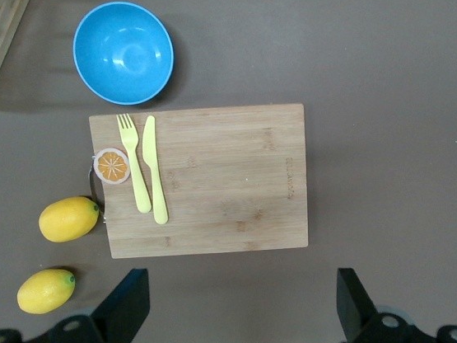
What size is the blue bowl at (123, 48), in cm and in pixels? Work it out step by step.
True span ≈ 13.4 cm
Opposite edges: (123, 2), (123, 104)
Apparent span = 104 - 2 = 102 px
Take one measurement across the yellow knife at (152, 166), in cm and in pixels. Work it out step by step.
True span ≈ 16.6 cm
Opposite edges: (146, 121), (160, 224)
Apparent span = √((160 - 146)² + (224 - 121)²) = 104 px
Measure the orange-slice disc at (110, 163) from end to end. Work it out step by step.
True span ≈ 5.8 cm
Opposite edges: (108, 147), (113, 184)
Apparent span = √((113 - 108)² + (184 - 147)²) = 37 px
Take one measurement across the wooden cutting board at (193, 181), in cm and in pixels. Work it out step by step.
True span ≈ 32.4 cm
Opposite edges: (103, 186), (306, 175)
Apparent span = √((306 - 103)² + (186 - 175)²) = 203 px
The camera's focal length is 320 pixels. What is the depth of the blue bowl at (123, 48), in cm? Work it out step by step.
Distance from the camera = focal length · true span / apparent span = 320 · 13.4 / 102 = 42.0 cm
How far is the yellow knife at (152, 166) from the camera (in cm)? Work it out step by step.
Distance from the camera = focal length · true span / apparent span = 320 · 16.6 / 104 = 51.1 cm
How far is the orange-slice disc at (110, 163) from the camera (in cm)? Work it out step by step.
Distance from the camera = focal length · true span / apparent span = 320 · 5.8 / 37 = 50.2 cm
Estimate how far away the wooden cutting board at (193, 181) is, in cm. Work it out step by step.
Distance from the camera = focal length · true span / apparent span = 320 · 32.4 / 203 = 51.1 cm
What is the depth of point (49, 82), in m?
0.48
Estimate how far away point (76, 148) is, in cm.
50.2
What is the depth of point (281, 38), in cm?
48.1
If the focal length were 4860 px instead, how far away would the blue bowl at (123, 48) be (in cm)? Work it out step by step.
Distance from the camera = focal length · true span / apparent span = 4860 · 13.4 / 102 = 638.5 cm
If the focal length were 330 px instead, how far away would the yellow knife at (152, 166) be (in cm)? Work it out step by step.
Distance from the camera = focal length · true span / apparent span = 330 · 16.6 / 104 = 52.7 cm
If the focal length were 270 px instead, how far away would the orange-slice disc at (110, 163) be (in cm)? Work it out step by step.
Distance from the camera = focal length · true span / apparent span = 270 · 5.8 / 37 = 42.3 cm
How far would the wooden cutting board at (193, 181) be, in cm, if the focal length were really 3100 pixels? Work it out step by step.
Distance from the camera = focal length · true span / apparent span = 3100 · 32.4 / 203 = 494.8 cm
